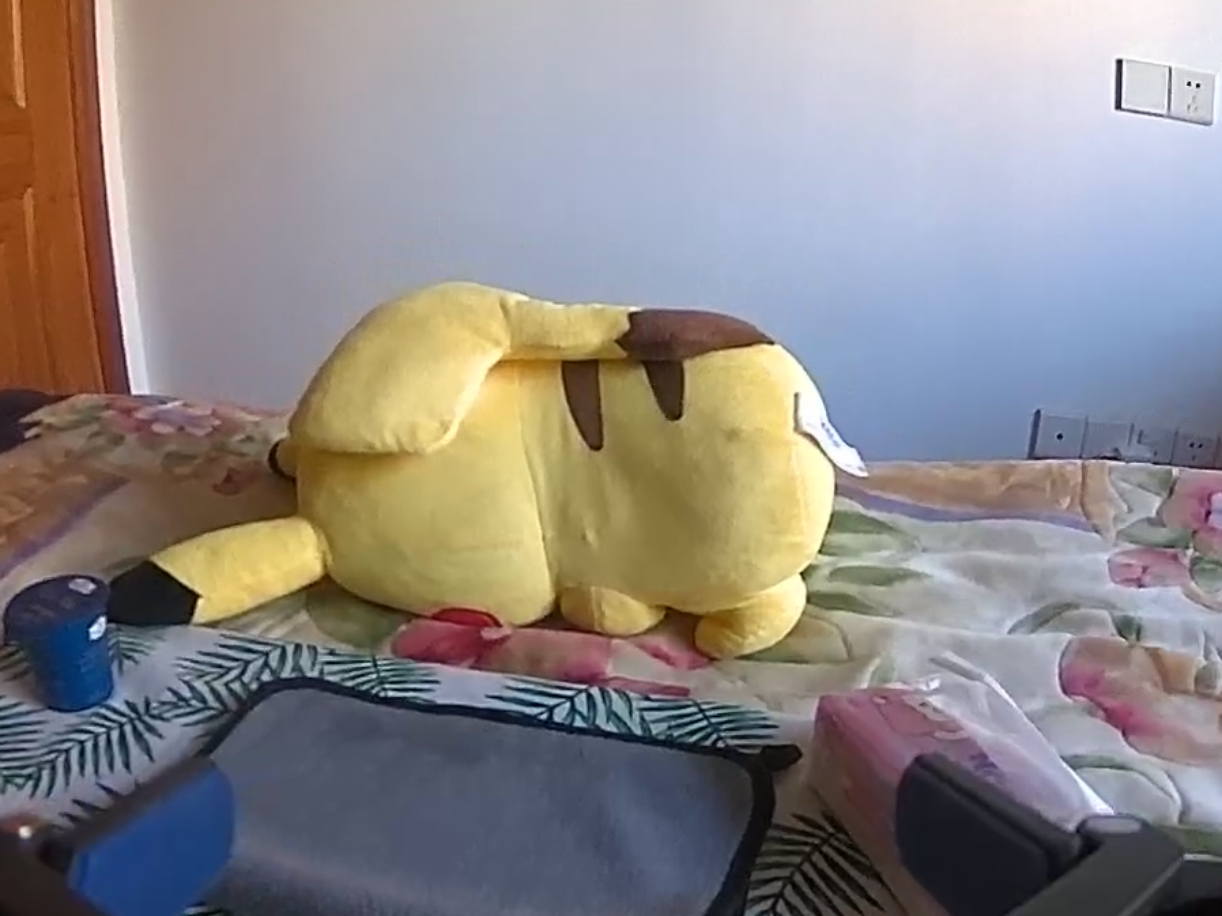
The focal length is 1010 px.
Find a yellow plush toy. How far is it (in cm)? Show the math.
Location: (508, 455)
Edge pixels: (480, 610), (499, 291)
Apparent size = sqrt((499 - 480)^2 + (610 - 291)^2) = 320 px
Physical size: about 22.1 cm
Distance from the camera = focal length * physical size / apparent size = 1010 * 22.1 / 320 = 69.8 cm
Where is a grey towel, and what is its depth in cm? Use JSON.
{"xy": [493, 848], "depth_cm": 45.5}
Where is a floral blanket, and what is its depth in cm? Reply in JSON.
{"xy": [1195, 633], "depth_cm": 65.1}
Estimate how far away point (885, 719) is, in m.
0.463
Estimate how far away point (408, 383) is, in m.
0.656
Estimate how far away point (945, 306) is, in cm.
152.9
